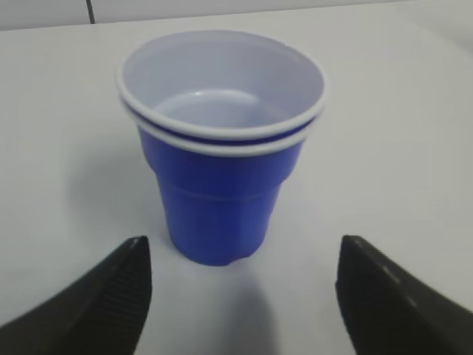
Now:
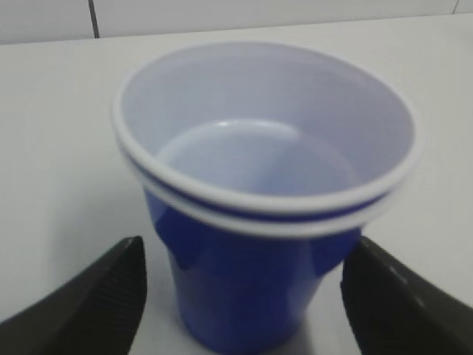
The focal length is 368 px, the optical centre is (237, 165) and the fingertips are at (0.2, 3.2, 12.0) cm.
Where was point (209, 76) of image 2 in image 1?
[191, 54]
